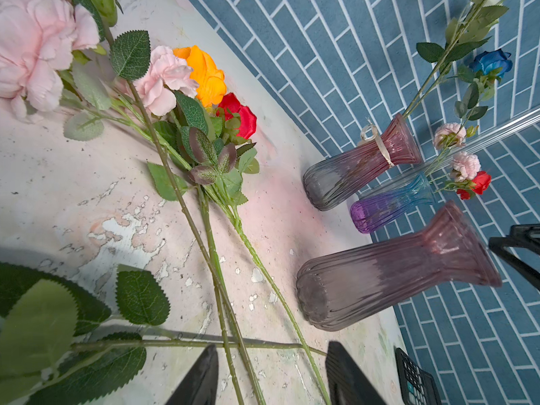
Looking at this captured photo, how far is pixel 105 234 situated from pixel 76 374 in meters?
0.087

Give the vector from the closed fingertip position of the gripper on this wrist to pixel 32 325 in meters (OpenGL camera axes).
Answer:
(-0.105, 0.008, -0.007)

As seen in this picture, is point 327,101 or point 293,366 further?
point 327,101

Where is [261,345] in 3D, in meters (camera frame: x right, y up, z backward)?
(-0.009, -0.142, -0.231)

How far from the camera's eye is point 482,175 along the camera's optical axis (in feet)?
2.170

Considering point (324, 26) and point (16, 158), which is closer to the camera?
point (16, 158)

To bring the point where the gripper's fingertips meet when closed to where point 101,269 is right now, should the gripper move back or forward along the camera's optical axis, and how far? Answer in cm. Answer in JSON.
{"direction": "forward", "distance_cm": 7.2}

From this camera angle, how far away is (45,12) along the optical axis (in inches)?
5.78

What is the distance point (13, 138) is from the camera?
0.158 m

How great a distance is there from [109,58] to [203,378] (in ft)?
0.756

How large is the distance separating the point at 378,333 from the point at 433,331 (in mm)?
298

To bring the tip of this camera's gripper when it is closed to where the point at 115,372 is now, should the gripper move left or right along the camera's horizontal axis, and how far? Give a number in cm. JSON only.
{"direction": "left", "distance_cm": 9.5}

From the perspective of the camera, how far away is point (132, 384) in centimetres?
14.3

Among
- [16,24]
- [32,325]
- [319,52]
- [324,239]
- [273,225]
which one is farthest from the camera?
[319,52]

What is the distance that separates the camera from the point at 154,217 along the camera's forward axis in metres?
0.210

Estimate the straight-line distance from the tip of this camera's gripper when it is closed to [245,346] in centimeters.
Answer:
14.7

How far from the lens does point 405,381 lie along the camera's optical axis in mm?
496

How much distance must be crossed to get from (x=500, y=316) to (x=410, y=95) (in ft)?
2.015

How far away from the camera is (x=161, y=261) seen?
0.197 meters

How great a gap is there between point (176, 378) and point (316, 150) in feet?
2.138

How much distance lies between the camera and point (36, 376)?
0.344 feet

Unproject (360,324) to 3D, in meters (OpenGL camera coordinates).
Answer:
(0.192, -0.242, -0.457)

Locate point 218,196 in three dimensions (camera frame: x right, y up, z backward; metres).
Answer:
(-0.057, 0.005, -0.254)

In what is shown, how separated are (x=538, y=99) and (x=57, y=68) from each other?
3.589 ft

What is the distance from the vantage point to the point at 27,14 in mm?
142

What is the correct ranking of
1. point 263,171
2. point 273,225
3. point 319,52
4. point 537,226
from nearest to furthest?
1. point 537,226
2. point 273,225
3. point 263,171
4. point 319,52

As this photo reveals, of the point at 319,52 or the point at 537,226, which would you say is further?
the point at 319,52
